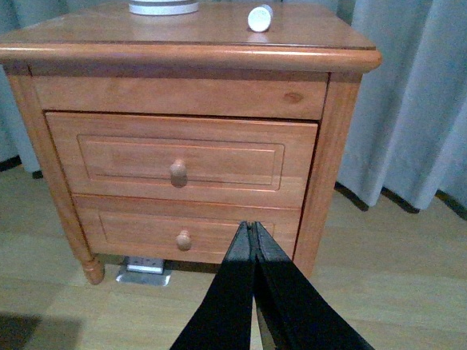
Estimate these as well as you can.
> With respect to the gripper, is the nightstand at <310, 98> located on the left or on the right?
right
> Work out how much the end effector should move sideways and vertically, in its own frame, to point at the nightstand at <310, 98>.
99 mm to the right, 58 mm down
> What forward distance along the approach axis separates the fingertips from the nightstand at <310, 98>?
about 300 mm
